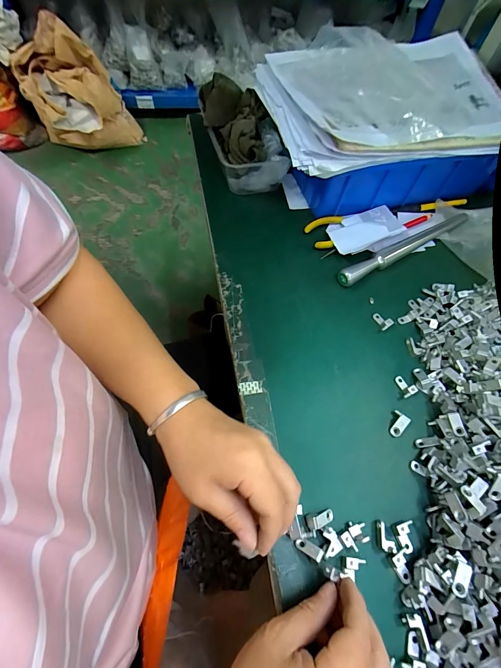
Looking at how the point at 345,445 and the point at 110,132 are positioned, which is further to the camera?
the point at 110,132

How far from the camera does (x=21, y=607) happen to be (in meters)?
0.158

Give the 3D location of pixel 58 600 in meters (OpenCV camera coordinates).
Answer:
(-0.110, 0.152, 0.181)

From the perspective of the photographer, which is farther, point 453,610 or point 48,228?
point 453,610

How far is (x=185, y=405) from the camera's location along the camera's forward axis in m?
0.245

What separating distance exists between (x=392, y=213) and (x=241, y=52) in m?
1.707

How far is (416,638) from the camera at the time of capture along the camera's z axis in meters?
0.246

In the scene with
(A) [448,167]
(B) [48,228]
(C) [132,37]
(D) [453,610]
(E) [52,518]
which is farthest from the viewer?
(C) [132,37]

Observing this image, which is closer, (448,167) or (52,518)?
(52,518)

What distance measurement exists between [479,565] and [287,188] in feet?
1.536

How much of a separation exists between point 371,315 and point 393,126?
0.220m

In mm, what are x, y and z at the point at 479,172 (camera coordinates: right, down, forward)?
(312, -221, 432)

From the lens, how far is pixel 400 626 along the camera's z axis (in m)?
0.250

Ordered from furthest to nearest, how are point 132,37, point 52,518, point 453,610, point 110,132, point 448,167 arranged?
1. point 132,37
2. point 110,132
3. point 448,167
4. point 453,610
5. point 52,518

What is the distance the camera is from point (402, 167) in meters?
0.385

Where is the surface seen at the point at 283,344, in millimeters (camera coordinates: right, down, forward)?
(37, 12, 355)

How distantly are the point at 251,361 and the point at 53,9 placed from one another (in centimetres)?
276.9

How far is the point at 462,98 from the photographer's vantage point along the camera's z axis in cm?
41.2

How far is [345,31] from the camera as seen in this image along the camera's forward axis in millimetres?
389

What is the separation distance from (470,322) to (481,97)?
0.306m

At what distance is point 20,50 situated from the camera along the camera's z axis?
1613 millimetres

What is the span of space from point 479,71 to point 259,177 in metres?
0.326

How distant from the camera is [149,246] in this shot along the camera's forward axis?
53.90 inches
